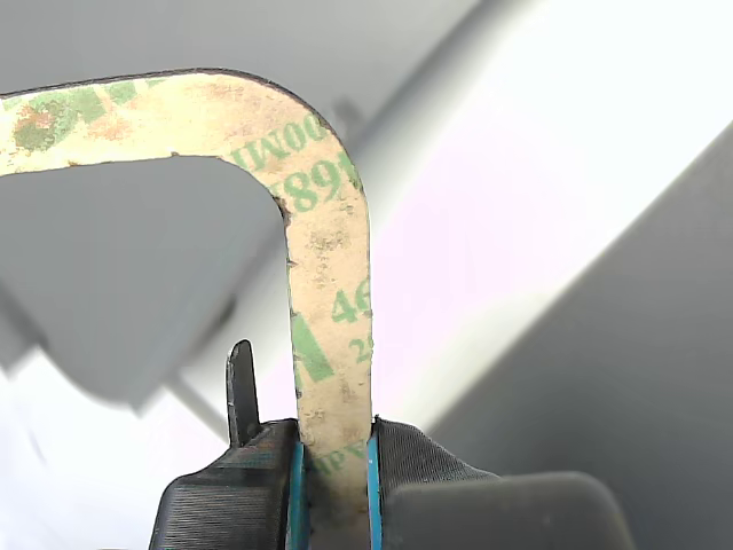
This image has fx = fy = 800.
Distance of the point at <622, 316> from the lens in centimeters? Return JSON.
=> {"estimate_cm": 25.7}
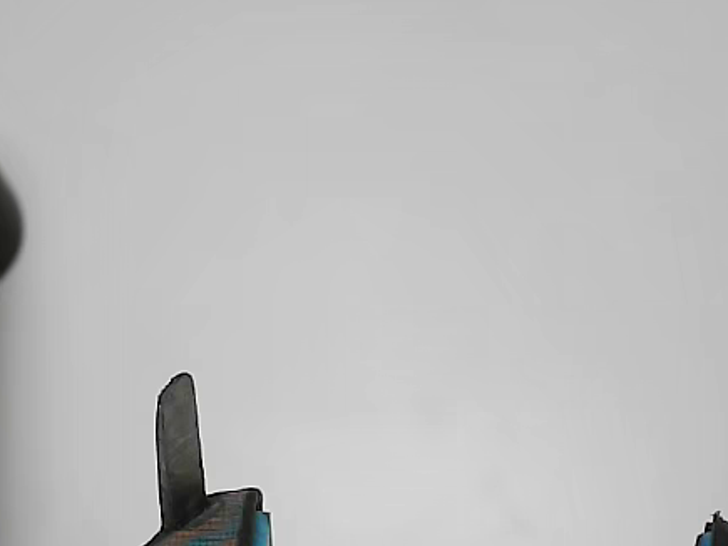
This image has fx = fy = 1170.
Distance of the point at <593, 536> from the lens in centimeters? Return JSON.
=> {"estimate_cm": 27.4}
